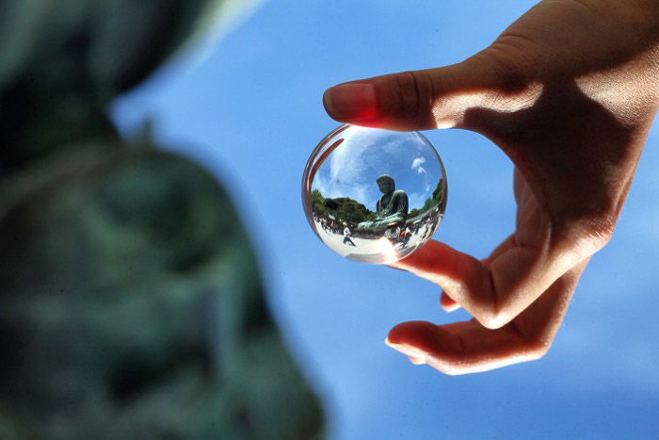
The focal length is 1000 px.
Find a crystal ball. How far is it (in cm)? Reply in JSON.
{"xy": [374, 192], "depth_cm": 37.3}
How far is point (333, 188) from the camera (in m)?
0.38
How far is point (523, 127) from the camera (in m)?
0.41
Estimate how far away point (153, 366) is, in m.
0.29
